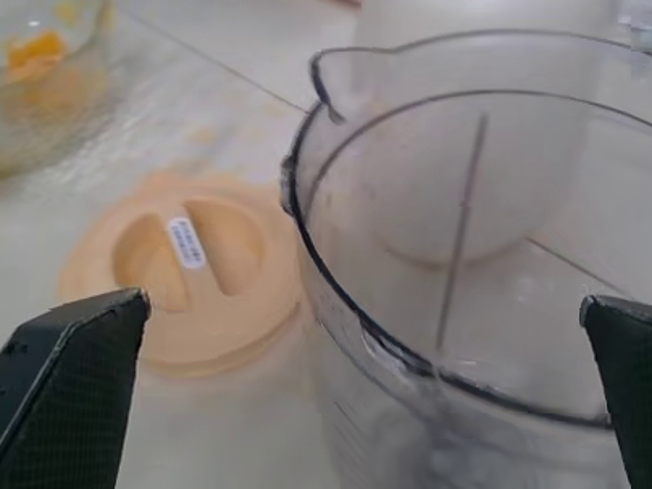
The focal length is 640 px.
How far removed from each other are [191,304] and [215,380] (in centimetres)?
3.9

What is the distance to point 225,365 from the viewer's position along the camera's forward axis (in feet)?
0.955

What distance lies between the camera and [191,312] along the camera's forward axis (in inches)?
11.12

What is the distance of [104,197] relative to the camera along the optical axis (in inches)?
14.79

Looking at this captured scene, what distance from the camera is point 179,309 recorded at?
29.2 centimetres

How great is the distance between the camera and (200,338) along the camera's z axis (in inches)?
10.98

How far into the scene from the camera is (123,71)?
45.5 cm

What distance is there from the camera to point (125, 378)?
90mm

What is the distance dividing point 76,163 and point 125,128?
41mm

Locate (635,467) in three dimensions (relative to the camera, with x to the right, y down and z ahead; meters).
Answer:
(0.042, 0.031, 0.086)

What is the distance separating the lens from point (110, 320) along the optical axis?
83 millimetres

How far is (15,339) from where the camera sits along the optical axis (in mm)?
72

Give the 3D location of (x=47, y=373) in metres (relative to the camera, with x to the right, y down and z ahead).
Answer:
(-0.029, 0.014, 0.066)

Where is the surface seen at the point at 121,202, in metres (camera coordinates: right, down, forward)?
(-0.105, -0.021, 0.326)

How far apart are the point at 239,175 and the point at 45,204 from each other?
0.114 meters
